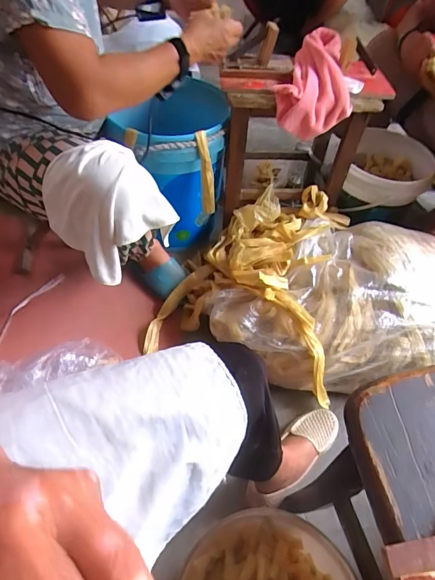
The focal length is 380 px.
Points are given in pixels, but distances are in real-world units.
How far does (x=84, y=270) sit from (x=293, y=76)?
0.683 m

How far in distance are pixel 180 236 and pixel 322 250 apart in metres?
0.384

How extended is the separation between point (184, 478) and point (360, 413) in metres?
0.193

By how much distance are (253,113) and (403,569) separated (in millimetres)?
805

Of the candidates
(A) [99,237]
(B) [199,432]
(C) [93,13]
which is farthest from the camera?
(C) [93,13]

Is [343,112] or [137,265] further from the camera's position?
[137,265]

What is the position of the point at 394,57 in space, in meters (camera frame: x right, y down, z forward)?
(0.516, -0.677, 1.116)

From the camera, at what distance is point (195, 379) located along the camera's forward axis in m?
0.358

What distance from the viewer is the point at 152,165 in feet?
2.814

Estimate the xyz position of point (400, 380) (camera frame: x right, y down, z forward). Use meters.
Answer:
(0.206, 0.102, 0.432)

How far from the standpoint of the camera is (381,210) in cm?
104.3

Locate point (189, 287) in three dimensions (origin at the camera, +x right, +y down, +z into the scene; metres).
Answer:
(-0.070, -0.005, 0.950)

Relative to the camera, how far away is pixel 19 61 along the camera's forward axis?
63.5 centimetres

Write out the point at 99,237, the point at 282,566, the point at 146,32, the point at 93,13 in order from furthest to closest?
the point at 146,32
the point at 93,13
the point at 99,237
the point at 282,566

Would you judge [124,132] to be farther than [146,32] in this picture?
No

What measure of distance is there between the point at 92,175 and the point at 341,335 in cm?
54.1

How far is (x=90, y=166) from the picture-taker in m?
0.612

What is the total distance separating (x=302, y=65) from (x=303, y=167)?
1.209ft

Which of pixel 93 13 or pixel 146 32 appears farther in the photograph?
pixel 146 32

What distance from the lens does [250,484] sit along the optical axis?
676 millimetres

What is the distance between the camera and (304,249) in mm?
886

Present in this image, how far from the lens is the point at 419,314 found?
0.766m

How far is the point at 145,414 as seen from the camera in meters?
0.335
